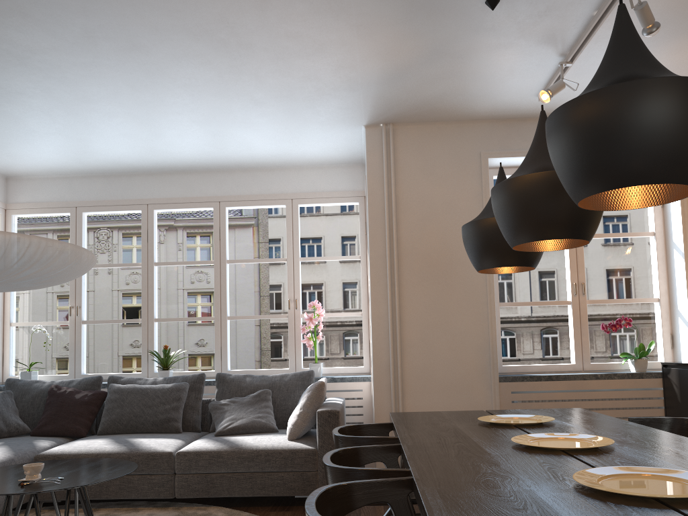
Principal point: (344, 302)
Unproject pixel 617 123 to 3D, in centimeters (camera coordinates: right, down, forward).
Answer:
(63, -41, 137)

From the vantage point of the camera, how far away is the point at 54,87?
3.84 m

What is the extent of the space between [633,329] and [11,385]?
49968 mm

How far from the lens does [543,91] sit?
3.58m

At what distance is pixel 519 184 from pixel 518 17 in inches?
62.2

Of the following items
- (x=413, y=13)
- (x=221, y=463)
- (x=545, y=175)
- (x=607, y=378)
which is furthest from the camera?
(x=607, y=378)

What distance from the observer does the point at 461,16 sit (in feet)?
10.3

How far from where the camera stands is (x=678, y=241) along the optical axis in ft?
14.9

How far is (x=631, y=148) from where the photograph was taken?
137 centimetres

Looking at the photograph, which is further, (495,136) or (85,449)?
(495,136)

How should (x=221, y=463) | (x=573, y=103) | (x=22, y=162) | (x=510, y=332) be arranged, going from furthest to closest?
(x=510, y=332) > (x=22, y=162) > (x=221, y=463) > (x=573, y=103)

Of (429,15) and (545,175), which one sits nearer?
(545,175)

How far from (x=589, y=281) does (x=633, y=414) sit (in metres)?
48.3

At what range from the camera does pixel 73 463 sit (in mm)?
3224

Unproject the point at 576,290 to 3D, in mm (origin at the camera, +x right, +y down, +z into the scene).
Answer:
(1841, -96, 4698)

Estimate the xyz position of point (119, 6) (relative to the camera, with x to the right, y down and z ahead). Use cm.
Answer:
(-112, -148, 297)

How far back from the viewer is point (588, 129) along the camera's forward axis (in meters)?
1.41

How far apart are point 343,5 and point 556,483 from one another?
252 centimetres

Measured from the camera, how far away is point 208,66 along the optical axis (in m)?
3.62

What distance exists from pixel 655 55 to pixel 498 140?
4.02 ft

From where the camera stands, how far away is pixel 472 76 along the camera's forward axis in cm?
386

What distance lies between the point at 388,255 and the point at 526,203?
2473mm

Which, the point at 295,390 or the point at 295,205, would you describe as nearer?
the point at 295,390
